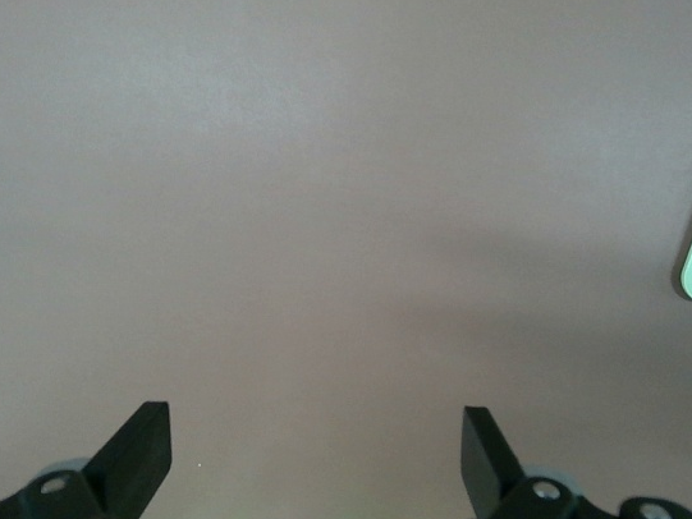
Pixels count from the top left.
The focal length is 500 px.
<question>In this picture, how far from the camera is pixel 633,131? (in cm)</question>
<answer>The depth of pixel 633,131 is 57.8 centimeters.</answer>
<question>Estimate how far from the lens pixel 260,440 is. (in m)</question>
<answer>In camera coordinates, pixel 260,440 has a depth of 0.679 meters.</answer>
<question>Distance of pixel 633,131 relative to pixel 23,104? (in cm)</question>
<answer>distance from pixel 23,104 to pixel 633,131 is roughly 74.2 centimeters</answer>
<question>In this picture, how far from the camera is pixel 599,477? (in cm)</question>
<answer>Pixel 599,477 has a depth from the camera of 66.3 centimeters.</answer>
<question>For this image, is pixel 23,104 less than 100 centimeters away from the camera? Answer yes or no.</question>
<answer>yes</answer>
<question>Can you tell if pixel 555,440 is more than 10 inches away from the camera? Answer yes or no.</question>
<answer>yes</answer>
